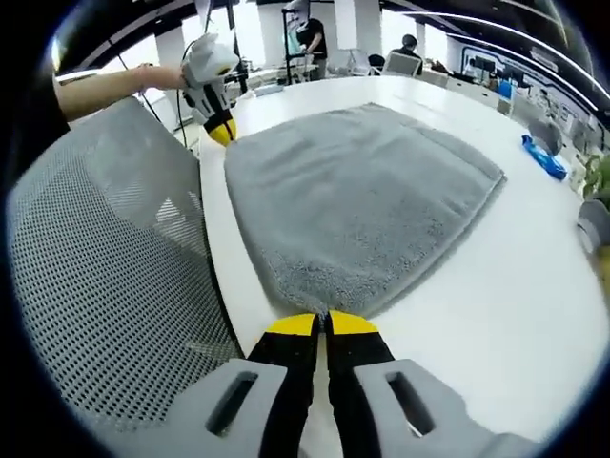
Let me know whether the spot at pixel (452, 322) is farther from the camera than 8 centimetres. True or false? true
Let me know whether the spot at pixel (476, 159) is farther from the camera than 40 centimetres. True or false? false
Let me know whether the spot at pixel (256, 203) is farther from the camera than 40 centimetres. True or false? false
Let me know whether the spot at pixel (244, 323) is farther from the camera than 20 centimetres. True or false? false
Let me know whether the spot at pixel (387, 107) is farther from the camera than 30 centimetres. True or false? true
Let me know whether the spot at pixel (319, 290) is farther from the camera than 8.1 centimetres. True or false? true
